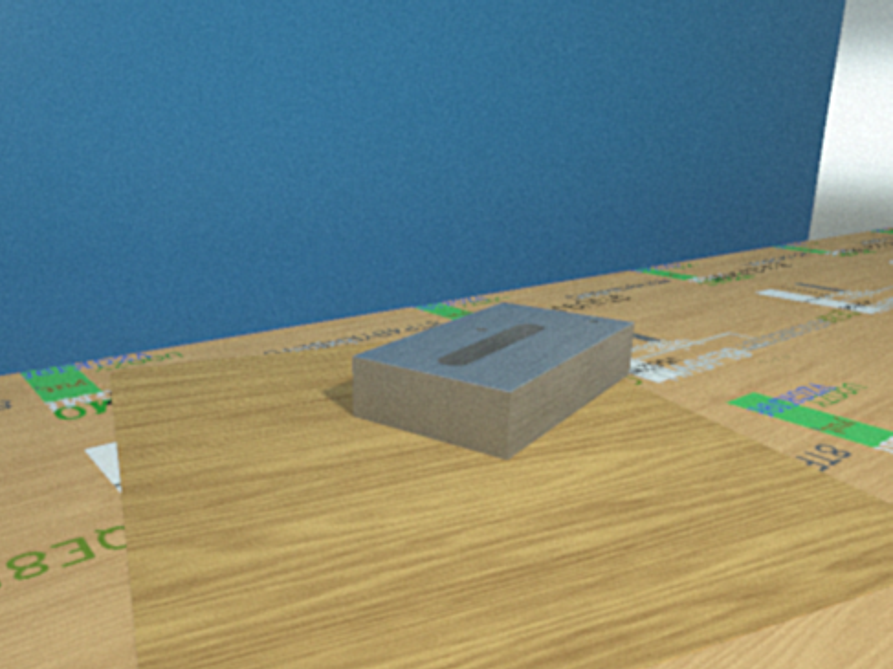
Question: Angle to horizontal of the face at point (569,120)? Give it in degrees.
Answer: 90

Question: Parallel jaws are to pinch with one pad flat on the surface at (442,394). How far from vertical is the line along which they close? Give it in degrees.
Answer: 90

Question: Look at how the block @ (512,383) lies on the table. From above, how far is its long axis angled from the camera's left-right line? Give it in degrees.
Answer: 57

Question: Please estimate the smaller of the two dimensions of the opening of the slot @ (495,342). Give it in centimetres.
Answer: 1.7

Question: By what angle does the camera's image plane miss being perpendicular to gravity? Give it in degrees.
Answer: 75

